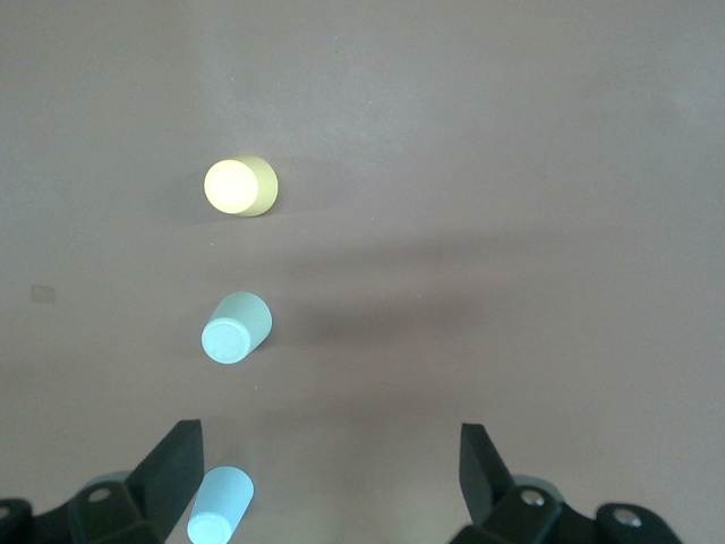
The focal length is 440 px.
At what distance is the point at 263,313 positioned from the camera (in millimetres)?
561

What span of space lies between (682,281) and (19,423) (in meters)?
0.927

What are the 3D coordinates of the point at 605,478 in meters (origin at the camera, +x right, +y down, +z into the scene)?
(0.352, 0.301, 0.637)

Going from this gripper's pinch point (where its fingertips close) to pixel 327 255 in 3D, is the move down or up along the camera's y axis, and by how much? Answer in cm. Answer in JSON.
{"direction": "up", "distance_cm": 8.3}

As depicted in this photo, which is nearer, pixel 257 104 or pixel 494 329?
pixel 257 104

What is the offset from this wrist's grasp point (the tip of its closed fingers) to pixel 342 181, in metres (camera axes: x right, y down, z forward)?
(-0.017, -0.174, 0.382)

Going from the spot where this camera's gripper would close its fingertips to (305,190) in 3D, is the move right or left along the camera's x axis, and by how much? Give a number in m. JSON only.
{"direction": "left", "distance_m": 0.064}

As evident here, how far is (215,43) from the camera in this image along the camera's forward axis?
0.510m

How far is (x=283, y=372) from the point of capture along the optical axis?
0.598 m

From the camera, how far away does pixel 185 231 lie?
556mm

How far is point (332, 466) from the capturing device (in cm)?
62.9

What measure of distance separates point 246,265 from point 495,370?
14.30 inches

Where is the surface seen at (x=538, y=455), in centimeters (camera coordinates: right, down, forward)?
(25.0, 26.2, 62.8)

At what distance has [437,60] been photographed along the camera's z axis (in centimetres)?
51.7

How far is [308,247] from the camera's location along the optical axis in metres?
0.563

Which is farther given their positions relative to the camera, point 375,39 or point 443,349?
point 443,349

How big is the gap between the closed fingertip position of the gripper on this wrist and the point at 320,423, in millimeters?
478

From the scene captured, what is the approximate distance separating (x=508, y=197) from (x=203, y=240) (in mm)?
391

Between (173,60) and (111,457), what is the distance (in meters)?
0.544

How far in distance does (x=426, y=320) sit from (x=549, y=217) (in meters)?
0.206

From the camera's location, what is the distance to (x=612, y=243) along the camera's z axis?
0.564 m

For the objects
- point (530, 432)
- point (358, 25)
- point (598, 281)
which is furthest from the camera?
point (530, 432)

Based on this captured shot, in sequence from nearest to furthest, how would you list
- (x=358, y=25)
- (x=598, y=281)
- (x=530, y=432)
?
(x=358, y=25) < (x=598, y=281) < (x=530, y=432)

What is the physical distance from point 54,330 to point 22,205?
16.6 cm

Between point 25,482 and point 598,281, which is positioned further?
point 25,482

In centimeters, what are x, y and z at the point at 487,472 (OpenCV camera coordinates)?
(3.3, 5.4, 11.8)

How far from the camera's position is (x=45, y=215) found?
0.549m
